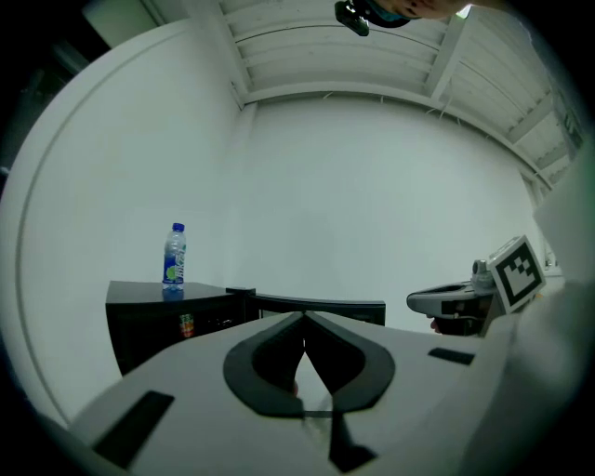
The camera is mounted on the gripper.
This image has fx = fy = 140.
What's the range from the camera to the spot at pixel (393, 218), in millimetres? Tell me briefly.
The spot at pixel (393, 218) appears at a camera distance of 759 millimetres.
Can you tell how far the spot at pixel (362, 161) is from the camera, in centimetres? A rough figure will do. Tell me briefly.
The spot at pixel (362, 161) has a depth from the camera of 86 centimetres.
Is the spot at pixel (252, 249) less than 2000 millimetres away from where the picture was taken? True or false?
True.
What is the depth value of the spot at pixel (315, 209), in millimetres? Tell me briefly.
Seen from the camera, the spot at pixel (315, 209) lies at a depth of 833 millimetres.
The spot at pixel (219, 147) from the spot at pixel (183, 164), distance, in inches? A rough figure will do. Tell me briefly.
The distance from the spot at pixel (219, 147) to the spot at pixel (183, 164) is 16 inches.
